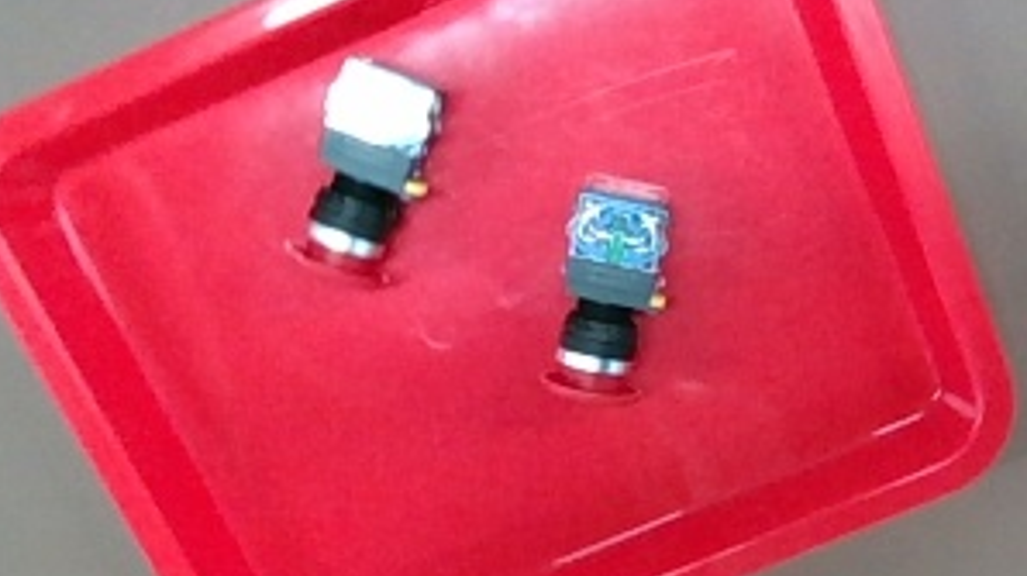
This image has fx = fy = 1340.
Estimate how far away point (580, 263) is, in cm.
48.4
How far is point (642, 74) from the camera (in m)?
0.496
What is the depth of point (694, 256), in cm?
51.7
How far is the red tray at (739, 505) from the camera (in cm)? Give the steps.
Physical size ≈ 33.3 cm
Opposite edges: (87, 452), (915, 110)
Apparent size = sqrt((915 - 87)^2 + (452 - 110)^2) = 896 px
Distance = focal length * physical size / apparent size = 1340 * 33.3 / 896 = 49.8 cm
